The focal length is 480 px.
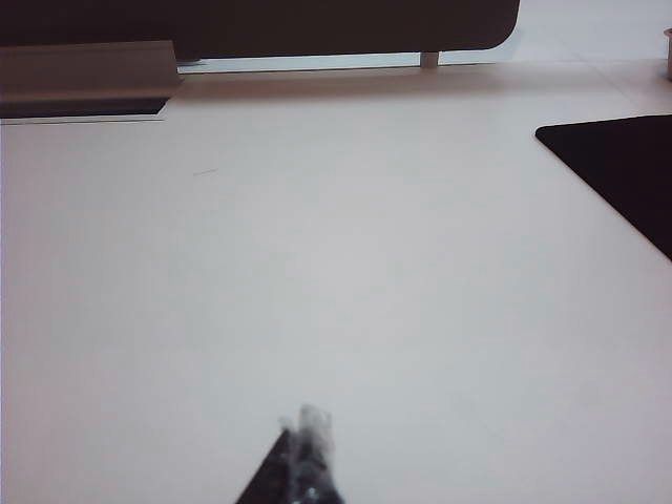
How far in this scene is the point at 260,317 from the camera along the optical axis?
286mm

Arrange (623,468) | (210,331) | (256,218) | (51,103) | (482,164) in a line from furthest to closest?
(51,103), (482,164), (256,218), (210,331), (623,468)

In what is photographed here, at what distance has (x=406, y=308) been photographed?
0.288 metres

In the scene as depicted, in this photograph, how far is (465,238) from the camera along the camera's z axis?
34.0 centimetres

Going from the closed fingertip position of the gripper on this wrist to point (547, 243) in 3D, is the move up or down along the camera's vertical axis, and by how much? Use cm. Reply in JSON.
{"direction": "up", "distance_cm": 4.2}

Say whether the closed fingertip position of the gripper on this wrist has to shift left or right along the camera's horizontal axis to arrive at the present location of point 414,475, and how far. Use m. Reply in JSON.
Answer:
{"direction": "right", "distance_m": 0.040}

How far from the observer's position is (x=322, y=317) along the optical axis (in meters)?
0.284

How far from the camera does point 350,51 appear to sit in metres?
0.613

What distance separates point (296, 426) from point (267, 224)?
17.4 cm

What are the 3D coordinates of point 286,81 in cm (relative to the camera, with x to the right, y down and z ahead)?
(-7.2, -21.7, 61.3)

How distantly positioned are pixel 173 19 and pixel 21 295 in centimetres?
42.1

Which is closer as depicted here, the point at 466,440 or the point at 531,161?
the point at 466,440

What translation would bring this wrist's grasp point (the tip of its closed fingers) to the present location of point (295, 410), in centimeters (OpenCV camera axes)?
(-1.4, 4.2, 14.0)

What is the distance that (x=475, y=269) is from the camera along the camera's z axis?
1.030 ft

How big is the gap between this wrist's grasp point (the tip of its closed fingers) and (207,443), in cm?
14.8

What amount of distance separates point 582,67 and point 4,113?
70.8 centimetres

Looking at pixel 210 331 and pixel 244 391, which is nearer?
pixel 244 391

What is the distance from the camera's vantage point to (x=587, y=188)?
38.6cm

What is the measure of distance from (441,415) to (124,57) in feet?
1.878

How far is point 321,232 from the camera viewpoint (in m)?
0.352

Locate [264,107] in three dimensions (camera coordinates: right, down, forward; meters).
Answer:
(-0.089, -0.164, 0.548)

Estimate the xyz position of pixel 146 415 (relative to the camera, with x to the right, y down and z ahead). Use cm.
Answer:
(-9.6, 8.1, 23.7)

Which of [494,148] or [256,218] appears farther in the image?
[494,148]

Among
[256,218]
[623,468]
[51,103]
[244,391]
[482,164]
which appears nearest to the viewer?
[623,468]

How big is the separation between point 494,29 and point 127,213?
0.483 metres

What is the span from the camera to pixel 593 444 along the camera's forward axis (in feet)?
0.711

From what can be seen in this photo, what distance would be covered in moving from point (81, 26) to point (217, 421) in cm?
57.9
